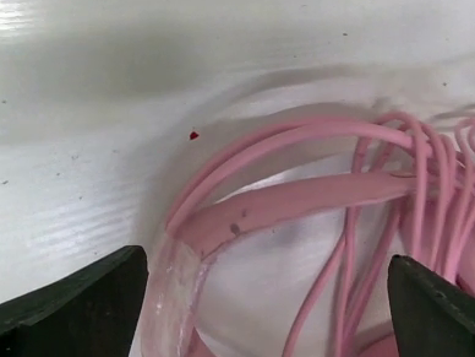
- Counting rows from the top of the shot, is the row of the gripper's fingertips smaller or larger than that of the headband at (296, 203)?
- The row number is larger for the gripper's fingertips.
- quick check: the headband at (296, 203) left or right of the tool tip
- Right, I think.
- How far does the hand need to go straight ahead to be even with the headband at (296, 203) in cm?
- Looks like 3 cm.
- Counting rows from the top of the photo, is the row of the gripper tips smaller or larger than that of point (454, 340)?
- The row number is smaller for the gripper tips.
